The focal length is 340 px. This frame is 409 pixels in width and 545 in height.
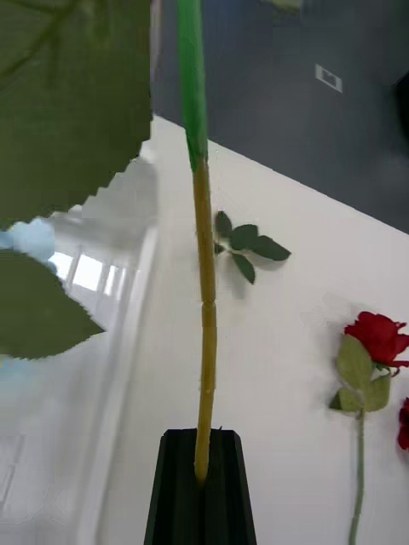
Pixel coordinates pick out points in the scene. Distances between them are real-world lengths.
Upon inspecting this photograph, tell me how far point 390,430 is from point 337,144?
199.6cm

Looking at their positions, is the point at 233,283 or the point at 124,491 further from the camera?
the point at 233,283

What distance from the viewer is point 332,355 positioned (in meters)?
0.454

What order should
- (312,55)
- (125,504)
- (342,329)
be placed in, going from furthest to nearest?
(312,55)
(342,329)
(125,504)

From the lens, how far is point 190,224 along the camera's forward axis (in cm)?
42.9

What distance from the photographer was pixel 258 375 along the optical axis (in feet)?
1.299

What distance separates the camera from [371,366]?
428 millimetres

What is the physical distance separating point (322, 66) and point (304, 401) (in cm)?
258.0

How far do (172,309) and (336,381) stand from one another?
24.5 cm

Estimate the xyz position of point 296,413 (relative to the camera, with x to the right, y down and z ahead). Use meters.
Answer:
(0.113, 0.170, 0.400)

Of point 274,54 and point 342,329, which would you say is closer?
point 342,329

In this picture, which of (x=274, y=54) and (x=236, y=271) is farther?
(x=274, y=54)

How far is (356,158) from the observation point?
6.890ft

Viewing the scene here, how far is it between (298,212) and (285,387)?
26.9 cm

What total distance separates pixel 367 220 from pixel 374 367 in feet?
0.911

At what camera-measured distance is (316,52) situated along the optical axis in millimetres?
2342

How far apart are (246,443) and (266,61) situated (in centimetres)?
228.5

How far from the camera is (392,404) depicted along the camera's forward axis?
0.470m

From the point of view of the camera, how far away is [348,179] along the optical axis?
1.994 meters

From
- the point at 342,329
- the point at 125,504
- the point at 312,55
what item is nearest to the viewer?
the point at 125,504

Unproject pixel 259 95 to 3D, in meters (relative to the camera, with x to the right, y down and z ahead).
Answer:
(0.325, -1.018, 1.904)

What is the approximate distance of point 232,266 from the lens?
434mm

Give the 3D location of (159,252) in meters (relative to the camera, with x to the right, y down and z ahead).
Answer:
(-0.051, -0.024, 0.396)
